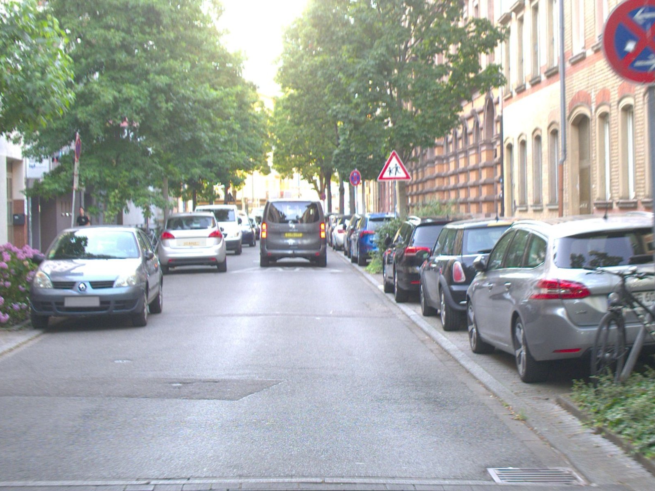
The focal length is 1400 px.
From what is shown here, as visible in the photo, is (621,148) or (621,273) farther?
(621,148)

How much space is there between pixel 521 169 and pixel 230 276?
536 inches

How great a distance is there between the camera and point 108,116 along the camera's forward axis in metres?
35.8

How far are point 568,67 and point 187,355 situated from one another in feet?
68.5

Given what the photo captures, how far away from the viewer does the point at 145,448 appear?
31.6 ft

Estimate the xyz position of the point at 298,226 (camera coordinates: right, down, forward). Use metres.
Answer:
(-0.79, -0.51, 38.08)

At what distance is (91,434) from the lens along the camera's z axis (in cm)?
1023

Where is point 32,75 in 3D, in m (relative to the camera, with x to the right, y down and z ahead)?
(-4.31, -2.48, 20.49)

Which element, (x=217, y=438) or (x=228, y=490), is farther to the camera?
(x=217, y=438)

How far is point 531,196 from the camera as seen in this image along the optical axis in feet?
134

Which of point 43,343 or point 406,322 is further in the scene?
point 406,322

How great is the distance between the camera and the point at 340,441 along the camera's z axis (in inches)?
385

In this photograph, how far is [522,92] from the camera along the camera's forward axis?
41.7m

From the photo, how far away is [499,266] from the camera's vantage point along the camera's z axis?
14896 mm

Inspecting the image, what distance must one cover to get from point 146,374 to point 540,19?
86.8 ft

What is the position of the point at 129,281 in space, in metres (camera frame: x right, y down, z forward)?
(-2.74, 0.49, 19.38)

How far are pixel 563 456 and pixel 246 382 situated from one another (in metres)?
4.59

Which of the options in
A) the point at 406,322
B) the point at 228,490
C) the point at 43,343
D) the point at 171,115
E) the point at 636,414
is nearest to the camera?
the point at 228,490

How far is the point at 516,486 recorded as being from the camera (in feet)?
27.7

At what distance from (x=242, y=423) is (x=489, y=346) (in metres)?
5.39

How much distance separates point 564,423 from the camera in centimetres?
1043

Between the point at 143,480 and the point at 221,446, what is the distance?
3.64 ft

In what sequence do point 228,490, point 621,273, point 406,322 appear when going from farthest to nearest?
point 406,322 > point 621,273 > point 228,490
